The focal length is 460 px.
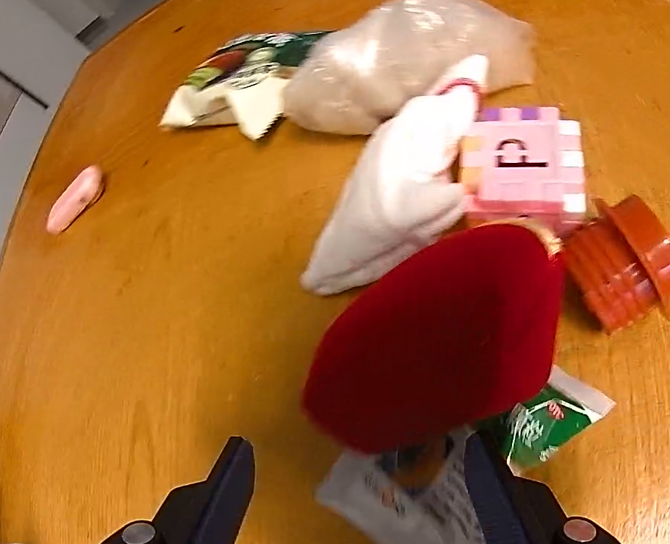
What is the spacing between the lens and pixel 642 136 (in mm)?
149

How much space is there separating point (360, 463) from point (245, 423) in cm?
5.3

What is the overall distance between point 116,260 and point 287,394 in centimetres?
15.6

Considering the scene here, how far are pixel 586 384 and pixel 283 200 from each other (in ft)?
0.501

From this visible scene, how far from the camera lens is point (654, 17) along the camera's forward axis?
0.169 m

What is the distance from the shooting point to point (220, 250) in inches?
8.54

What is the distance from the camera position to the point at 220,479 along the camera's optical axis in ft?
0.290

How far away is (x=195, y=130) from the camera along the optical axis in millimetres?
274

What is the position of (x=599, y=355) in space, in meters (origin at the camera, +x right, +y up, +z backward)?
(0.086, -0.025, -0.127)

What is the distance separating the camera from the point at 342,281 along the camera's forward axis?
0.547ft

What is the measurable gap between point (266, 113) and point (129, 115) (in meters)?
0.188

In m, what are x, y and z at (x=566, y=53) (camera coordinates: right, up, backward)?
(0.109, 0.111, -0.181)

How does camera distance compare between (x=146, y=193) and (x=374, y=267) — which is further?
(x=146, y=193)

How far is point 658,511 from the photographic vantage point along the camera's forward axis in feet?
0.320

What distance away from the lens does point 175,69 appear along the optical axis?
0.334m

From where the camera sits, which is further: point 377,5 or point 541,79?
point 377,5

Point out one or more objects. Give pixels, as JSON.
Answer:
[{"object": "red velvet pouch", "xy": [432, 336]}]

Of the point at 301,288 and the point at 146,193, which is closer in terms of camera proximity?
the point at 301,288
